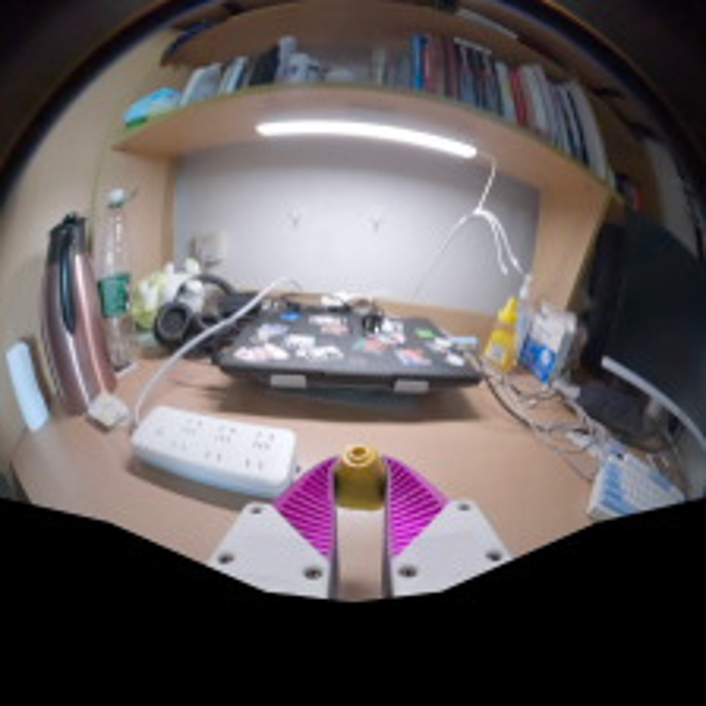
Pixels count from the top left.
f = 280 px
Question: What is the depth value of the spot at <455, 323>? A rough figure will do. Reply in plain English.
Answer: Along the camera's viewing axis, the spot at <455, 323> is 62 cm out.

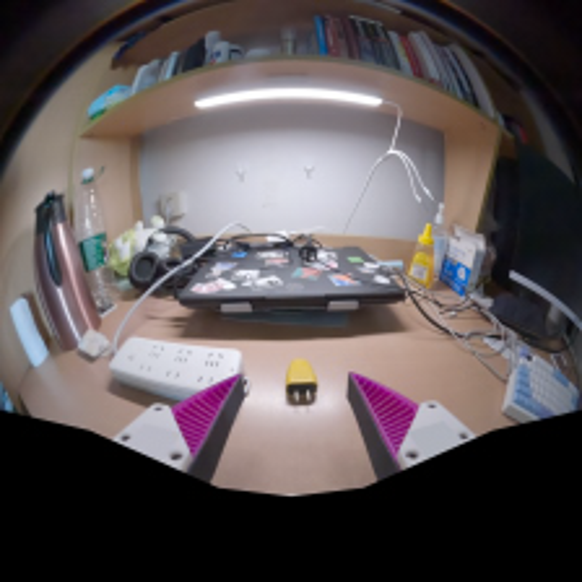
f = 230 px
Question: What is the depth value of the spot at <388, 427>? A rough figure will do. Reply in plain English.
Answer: Along the camera's viewing axis, the spot at <388, 427> is 9 cm out.

